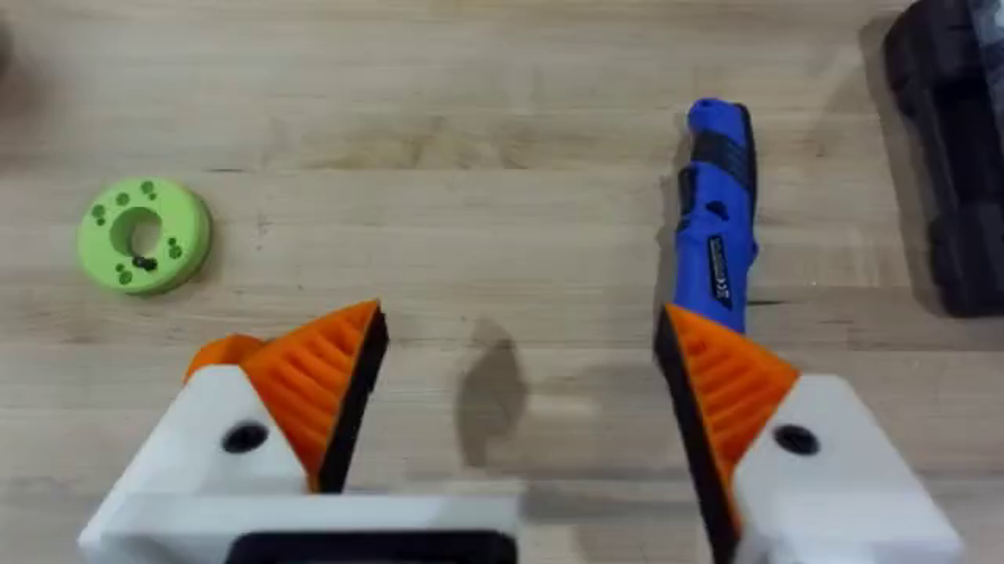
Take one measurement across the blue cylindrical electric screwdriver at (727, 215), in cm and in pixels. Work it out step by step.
True span ≈ 4.8 cm
Edge pixels: (682, 215), (754, 216)
Span in the image = √((754 − 682)² + (216 − 215)²) = 72 px
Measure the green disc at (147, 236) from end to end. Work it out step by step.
True span ≈ 9.3 cm
Edge pixels: (77, 236), (209, 236)
Span in the image = 209 − 77 = 132 px
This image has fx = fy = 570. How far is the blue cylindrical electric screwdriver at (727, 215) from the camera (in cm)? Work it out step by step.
Depth = focal length × true span / span in the image = 570 × 4.8 / 72 = 38.0 cm
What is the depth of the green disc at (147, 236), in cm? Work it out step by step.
Depth = focal length × true span / span in the image = 570 × 9.3 / 132 = 40.2 cm
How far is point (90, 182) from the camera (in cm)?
44.9
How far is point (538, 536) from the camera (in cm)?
38.7
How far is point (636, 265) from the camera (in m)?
0.424
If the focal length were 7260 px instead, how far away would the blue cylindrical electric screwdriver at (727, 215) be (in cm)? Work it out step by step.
Depth = focal length × true span / span in the image = 7260 × 4.8 / 72 = 484.0 cm
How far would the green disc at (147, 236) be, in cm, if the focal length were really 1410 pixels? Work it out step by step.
Depth = focal length × true span / span in the image = 1410 × 9.3 / 132 = 99.3 cm
